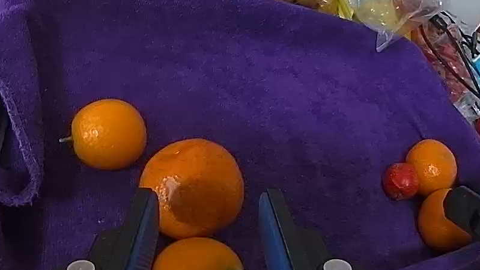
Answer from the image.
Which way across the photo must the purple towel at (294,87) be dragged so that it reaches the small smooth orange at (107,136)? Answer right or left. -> left
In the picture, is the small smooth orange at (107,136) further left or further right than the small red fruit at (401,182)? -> left
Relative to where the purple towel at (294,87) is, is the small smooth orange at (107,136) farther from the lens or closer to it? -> closer
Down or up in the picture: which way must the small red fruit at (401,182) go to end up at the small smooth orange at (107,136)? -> up
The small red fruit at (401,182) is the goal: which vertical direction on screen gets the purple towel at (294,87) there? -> down
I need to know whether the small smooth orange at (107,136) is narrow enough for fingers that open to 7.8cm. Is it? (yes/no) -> Yes.
